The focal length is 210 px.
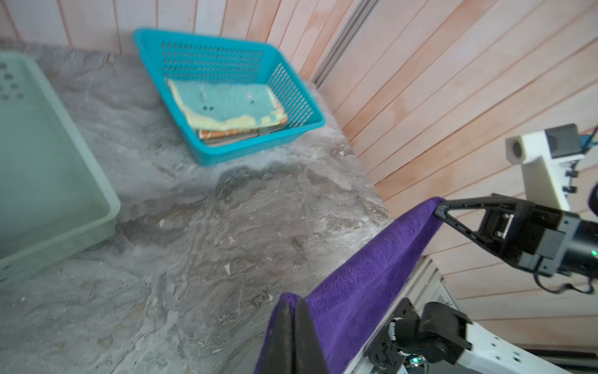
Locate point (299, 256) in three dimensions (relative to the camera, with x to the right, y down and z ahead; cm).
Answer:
(1.4, 12.9, 45.3)

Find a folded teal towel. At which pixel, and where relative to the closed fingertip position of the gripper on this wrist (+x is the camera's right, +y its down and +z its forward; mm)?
(226, 103), offset (-154, -245, 396)

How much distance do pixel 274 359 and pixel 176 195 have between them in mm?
379

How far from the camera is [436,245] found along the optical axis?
0.68 metres

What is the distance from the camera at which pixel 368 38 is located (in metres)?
0.69

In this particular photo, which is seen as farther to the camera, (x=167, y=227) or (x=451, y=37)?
(x=451, y=37)

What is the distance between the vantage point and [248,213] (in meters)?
0.43

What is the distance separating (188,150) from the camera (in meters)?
0.43

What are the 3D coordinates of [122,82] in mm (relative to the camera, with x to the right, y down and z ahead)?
(-341, -207, 420)

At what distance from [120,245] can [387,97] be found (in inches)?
30.55

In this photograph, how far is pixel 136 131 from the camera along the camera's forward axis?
1.286 feet

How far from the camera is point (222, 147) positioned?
34.4 cm

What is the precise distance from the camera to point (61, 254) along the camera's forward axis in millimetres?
255

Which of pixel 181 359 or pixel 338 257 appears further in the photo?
pixel 338 257

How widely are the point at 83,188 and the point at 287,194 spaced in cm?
36.0

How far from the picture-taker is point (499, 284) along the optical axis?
1.930 feet

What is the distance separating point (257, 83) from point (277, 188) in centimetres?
31.3

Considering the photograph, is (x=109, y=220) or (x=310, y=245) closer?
(x=109, y=220)
